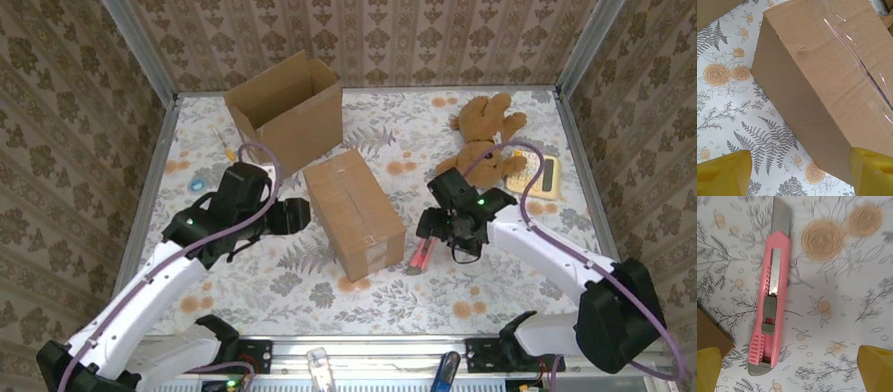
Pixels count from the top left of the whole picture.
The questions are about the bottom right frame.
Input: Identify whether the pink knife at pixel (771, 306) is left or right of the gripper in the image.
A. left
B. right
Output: A.
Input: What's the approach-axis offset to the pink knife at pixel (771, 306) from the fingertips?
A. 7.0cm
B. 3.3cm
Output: A.
